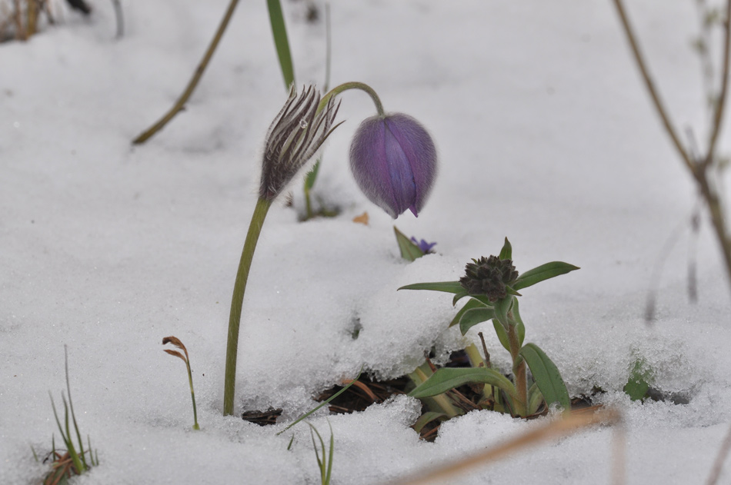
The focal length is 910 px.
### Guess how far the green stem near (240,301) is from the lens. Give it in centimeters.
roughly 36.8 cm

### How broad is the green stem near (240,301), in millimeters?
roughly 4 mm

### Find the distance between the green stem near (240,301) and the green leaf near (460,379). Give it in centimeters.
roughly 9.5 cm

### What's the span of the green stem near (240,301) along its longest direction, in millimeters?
roughly 88 mm

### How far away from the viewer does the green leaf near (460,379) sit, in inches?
roughly 14.7 in

